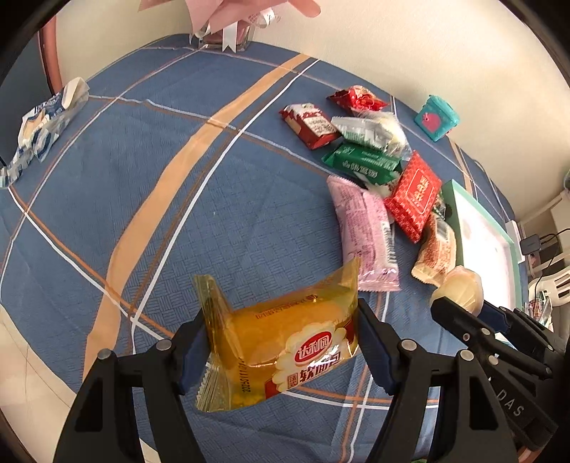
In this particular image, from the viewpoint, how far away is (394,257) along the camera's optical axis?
0.17 m

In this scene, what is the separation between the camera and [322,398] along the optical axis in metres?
0.14

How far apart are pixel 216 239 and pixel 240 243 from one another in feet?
0.06

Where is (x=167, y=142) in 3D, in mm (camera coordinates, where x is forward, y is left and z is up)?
(189, 122, 108)

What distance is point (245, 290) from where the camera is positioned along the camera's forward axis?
0.523 feet

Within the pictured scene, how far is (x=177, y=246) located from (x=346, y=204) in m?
0.14

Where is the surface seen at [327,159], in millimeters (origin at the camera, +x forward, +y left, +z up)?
(216, -46, 90)

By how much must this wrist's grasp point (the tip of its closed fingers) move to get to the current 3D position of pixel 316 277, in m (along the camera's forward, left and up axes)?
(0.047, -0.027, 0.008)

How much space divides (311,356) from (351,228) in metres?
0.11

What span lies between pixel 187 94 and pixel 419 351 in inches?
13.53

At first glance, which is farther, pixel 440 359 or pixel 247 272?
pixel 247 272

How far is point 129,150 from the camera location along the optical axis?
174 mm

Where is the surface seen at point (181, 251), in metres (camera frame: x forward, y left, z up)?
(0.157, 0.079, -0.006)

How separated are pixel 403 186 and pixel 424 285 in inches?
4.36

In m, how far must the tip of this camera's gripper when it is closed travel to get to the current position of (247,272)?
0.05

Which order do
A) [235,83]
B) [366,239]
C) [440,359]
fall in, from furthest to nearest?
[235,83], [366,239], [440,359]

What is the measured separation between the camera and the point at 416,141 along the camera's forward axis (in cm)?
31.2

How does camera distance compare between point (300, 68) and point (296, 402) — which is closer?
point (296, 402)

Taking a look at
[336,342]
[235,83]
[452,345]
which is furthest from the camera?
[235,83]

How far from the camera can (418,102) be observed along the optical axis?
14.73 inches

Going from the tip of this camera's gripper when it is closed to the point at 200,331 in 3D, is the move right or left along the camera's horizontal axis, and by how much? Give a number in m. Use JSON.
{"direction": "left", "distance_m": 0.034}

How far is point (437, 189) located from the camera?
0.22 m

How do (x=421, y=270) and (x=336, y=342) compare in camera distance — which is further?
(x=421, y=270)

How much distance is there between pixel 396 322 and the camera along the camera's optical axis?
179mm

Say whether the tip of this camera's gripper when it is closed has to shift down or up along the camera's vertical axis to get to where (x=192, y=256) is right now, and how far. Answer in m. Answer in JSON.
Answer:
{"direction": "up", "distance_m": 0.026}

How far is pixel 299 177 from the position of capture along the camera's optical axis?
0.21m

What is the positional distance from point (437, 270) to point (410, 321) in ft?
0.19
